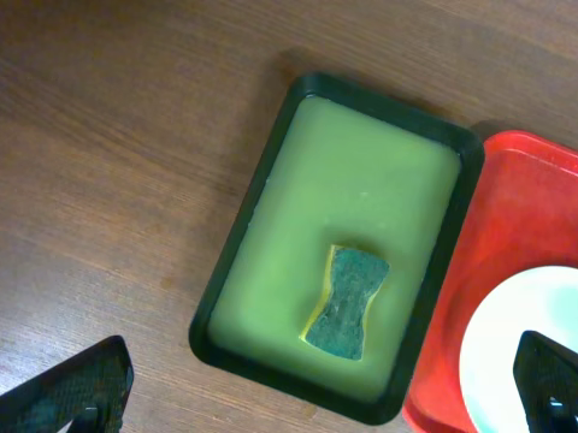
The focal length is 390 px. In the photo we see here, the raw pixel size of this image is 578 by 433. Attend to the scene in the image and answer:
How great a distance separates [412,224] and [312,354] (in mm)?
152

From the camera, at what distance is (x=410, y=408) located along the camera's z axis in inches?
13.43

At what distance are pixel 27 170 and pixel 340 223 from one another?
0.977 feet

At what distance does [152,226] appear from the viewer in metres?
0.377

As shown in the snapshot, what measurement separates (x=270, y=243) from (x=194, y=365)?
128 millimetres

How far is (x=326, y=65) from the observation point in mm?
396

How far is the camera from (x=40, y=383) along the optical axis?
74 mm

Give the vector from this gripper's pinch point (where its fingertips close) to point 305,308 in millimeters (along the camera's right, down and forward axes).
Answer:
(7, 50, 262)

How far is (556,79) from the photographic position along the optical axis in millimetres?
387

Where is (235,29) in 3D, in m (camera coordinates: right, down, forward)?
(-0.054, -0.191, 0.404)

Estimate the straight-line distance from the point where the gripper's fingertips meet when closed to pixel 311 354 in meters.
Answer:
0.273

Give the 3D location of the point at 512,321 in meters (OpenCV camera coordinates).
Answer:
(0.212, 0.100, 0.352)

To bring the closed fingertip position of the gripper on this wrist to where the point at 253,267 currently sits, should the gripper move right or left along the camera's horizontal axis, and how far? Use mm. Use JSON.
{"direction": "left", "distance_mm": 40}

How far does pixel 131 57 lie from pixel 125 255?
7.73 inches

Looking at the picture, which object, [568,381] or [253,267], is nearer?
[568,381]

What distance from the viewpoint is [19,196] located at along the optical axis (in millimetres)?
385

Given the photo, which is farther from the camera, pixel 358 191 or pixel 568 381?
pixel 358 191

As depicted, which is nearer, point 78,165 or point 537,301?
point 537,301

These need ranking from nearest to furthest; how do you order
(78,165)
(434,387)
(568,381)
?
(568,381)
(434,387)
(78,165)

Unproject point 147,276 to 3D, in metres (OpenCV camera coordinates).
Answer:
(-0.129, 0.055, 0.371)

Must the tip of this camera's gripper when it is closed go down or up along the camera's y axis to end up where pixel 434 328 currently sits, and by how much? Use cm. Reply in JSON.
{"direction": "down", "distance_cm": 7.2}

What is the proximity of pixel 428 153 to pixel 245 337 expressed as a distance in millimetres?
246

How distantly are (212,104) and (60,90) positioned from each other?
0.479 feet

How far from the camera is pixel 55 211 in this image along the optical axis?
382mm

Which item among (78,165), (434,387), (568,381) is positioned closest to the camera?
(568,381)

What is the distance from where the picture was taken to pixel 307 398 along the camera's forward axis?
335 mm

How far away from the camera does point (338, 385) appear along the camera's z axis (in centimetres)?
34.7
